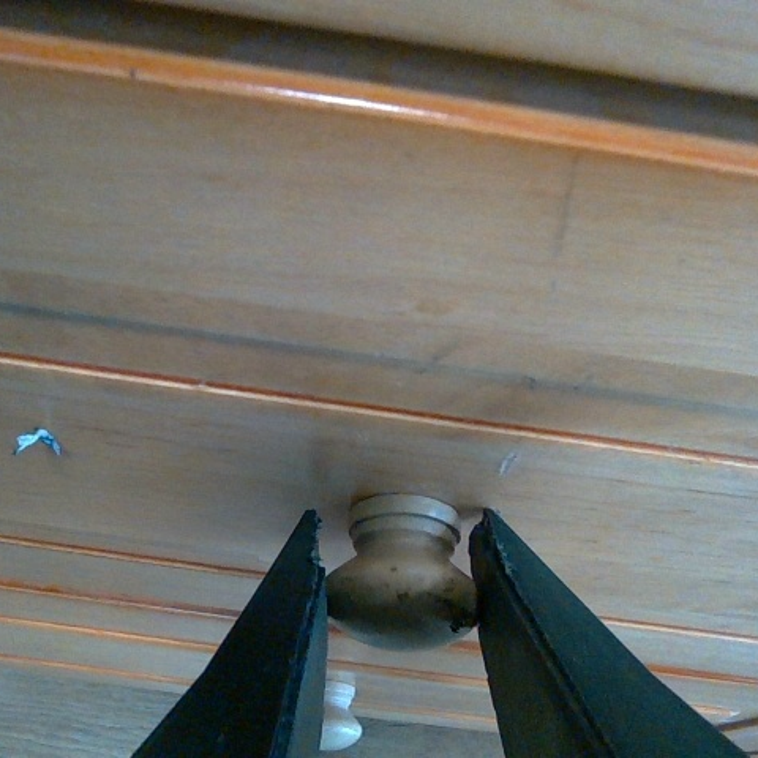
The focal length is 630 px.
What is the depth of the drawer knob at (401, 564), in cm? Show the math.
Real size ~ 2.2 cm
Opposite edges: (401, 493), (401, 649)
Apparent size = 649 - 493 = 156 px
Distance = focal length * real size / apparent size = 630 * 2.2 / 156 = 8.9 cm
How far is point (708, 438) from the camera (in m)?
0.074
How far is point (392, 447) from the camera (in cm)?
8.2
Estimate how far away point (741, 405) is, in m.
0.068
